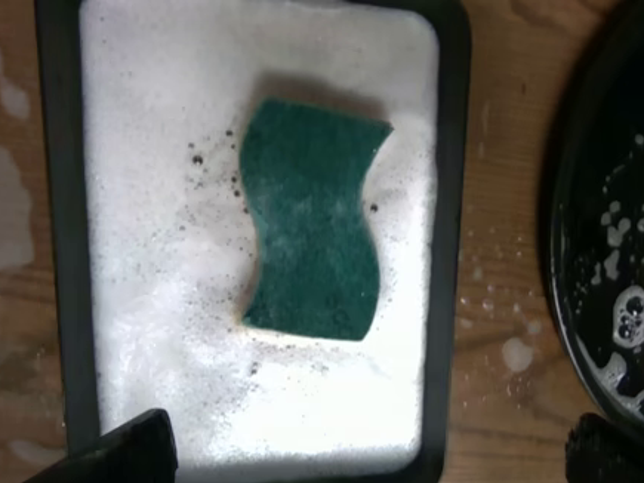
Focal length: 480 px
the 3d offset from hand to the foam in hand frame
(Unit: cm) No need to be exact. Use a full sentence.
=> My fingers reach the foam once I move 10 cm to the left, 1 cm up and 16 cm forward.
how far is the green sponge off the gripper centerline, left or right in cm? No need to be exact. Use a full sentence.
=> The horizontal offset in the image from the tool tip to the green sponge is 3 cm to the left.
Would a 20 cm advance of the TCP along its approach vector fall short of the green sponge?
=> nope
